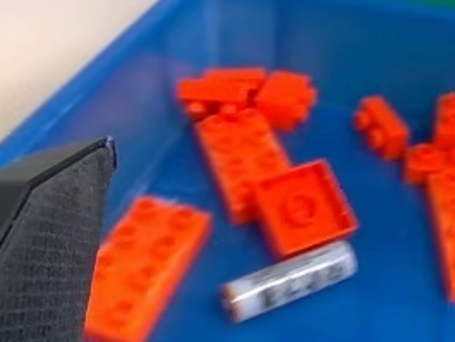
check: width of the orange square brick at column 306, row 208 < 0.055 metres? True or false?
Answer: True.
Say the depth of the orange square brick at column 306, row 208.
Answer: 25.3 centimetres.
